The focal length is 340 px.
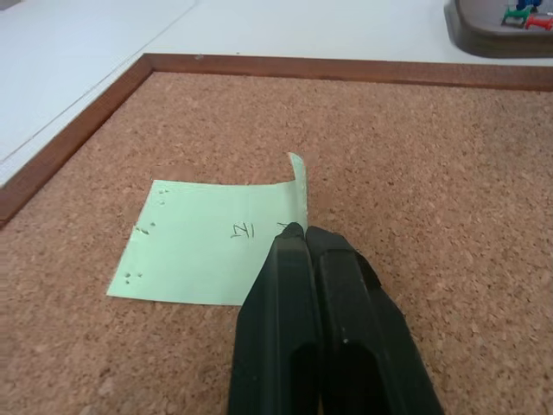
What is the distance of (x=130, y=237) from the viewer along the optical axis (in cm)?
12.4

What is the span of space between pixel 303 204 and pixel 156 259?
0.055 meters

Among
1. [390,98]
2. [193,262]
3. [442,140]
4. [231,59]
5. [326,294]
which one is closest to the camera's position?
[326,294]

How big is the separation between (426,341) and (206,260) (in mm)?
70

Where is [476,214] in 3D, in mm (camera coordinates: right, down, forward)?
(67, 1, 113)

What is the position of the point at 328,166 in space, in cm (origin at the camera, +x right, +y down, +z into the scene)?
(2.1, -1.8, 13.6)

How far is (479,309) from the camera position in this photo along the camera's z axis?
93mm

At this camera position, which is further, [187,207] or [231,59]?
[231,59]

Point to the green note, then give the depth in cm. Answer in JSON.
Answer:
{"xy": [206, 242], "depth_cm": 11.8}

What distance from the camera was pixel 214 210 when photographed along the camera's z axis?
128 millimetres

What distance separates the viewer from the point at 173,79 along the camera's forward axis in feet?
0.654

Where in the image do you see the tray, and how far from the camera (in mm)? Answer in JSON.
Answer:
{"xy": [484, 35], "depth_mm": 193}

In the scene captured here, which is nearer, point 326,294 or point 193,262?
point 326,294

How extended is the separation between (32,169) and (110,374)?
11.1cm

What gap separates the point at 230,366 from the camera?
0.091 m

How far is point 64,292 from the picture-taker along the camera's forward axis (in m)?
0.112

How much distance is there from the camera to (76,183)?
0.148 metres

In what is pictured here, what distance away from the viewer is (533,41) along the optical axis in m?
0.186

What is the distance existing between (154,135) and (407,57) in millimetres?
153
